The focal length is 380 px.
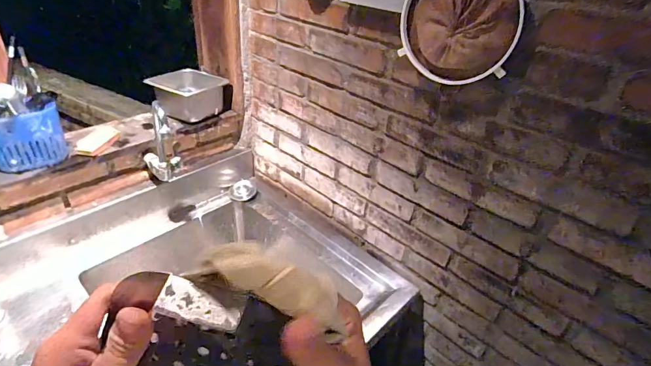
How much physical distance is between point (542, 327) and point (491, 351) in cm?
14.6

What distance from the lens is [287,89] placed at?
3.154ft

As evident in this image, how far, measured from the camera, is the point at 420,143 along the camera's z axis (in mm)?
739

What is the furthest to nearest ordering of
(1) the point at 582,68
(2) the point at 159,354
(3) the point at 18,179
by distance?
(3) the point at 18,179 > (1) the point at 582,68 > (2) the point at 159,354

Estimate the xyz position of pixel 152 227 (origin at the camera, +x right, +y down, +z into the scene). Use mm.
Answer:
(-458, 116, 1011)

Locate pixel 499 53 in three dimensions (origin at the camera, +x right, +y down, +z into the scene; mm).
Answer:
(259, -193, 559)

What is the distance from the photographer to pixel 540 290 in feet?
2.251

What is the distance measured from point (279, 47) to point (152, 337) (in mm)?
787

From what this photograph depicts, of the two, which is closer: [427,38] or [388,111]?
[427,38]

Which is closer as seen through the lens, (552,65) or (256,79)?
(552,65)

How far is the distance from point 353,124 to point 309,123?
0.148m

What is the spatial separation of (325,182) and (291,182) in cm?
14.0

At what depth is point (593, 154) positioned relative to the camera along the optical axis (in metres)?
0.522

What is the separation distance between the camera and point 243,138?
1142 millimetres

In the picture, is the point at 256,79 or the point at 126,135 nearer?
the point at 126,135

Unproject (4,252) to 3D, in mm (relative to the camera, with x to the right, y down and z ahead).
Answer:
(-674, 144, 804)

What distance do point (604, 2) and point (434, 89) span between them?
260mm

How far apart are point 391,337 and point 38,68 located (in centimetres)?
239.6

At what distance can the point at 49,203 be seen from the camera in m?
0.849

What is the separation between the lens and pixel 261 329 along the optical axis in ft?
0.839

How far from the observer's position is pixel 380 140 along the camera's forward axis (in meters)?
0.808

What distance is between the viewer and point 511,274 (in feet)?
2.330

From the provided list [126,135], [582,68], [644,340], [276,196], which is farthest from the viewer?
[276,196]
